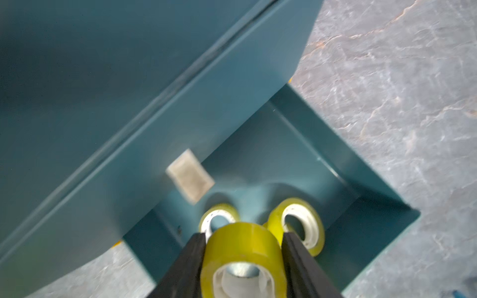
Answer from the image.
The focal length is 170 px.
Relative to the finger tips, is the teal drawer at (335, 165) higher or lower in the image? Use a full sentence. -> In the image, the teal drawer at (335, 165) appears higher than the finger tips.
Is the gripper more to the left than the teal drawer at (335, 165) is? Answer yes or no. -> yes
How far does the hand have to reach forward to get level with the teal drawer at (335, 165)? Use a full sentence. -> Only counting the approach direction, the teal drawer at (335, 165) is forward of the fingertip plane by 3.4 in.
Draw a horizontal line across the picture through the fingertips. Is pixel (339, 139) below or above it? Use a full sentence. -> In the picture, pixel (339, 139) is above the fingertips.
